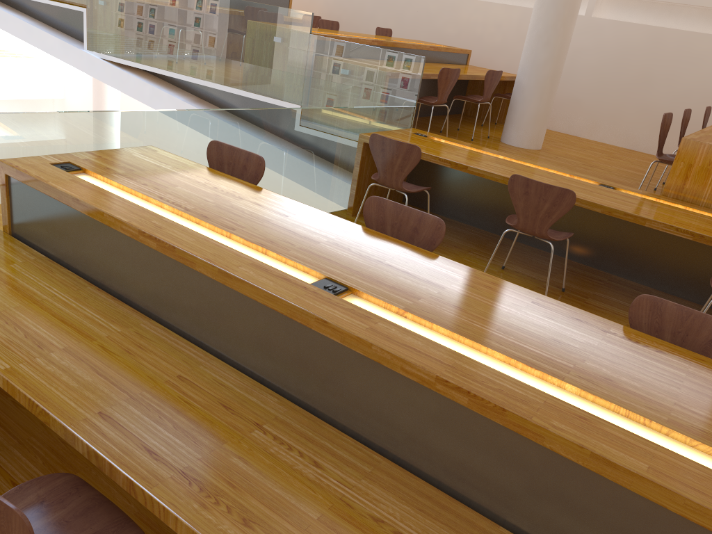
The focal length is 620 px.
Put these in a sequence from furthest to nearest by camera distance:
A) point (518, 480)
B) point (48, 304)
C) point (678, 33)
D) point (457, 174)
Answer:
point (678, 33)
point (457, 174)
point (48, 304)
point (518, 480)

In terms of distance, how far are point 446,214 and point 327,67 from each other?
1.62 metres

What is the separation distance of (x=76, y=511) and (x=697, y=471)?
153cm

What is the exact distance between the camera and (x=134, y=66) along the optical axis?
633 centimetres

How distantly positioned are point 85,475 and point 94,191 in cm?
106

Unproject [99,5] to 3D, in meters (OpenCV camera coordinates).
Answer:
(-2.65, -2.69, 6.36)

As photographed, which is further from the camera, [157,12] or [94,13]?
[94,13]

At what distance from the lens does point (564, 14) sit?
228 inches

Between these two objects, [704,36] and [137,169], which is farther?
[704,36]

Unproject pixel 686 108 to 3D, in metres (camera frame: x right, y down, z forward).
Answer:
(3.75, -1.80, 7.00)

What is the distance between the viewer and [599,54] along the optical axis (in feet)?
24.2

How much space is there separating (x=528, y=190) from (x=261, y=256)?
6.22ft

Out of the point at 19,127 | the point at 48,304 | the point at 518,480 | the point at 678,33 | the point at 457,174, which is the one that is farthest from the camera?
the point at 678,33

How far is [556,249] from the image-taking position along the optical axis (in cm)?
446

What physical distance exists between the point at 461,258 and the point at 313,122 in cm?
132

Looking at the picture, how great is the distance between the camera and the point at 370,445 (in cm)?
173

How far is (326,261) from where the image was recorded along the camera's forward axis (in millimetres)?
2086

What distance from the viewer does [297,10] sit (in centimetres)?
521

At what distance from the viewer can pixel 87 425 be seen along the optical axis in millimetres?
1617

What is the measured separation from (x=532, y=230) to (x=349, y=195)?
5.16 feet

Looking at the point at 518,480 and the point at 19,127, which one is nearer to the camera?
the point at 518,480

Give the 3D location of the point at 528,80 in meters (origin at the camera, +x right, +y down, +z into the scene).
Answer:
(1.70, -1.84, 6.07)

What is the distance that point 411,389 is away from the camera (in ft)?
5.25
